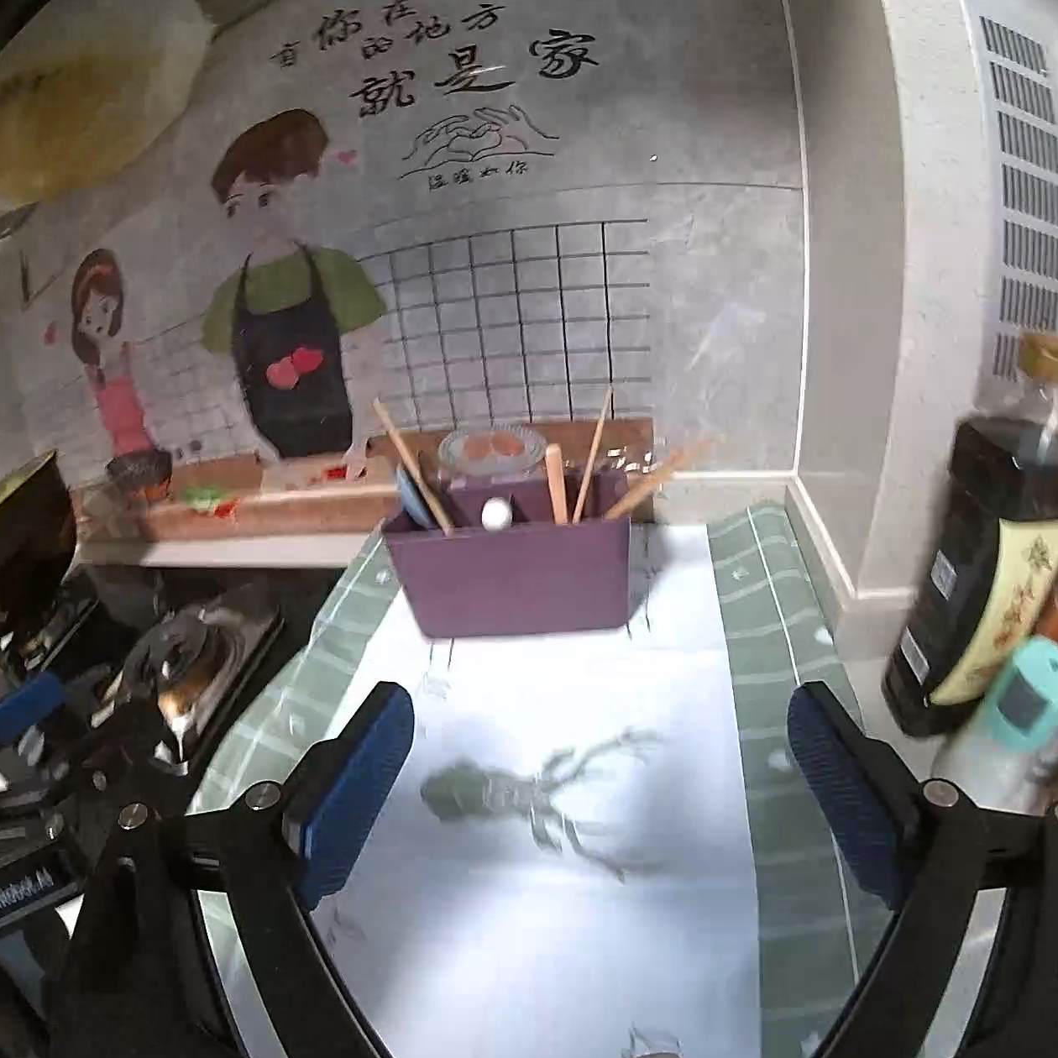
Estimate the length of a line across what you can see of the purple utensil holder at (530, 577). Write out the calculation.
True size ~ 12.6 cm
Edges: (503, 482), (514, 634)
Apparent size = sqrt((514 - 503)**2 + (634 - 482)**2) = 152 px
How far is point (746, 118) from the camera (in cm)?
32.3
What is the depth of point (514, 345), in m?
0.46
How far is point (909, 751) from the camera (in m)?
0.29
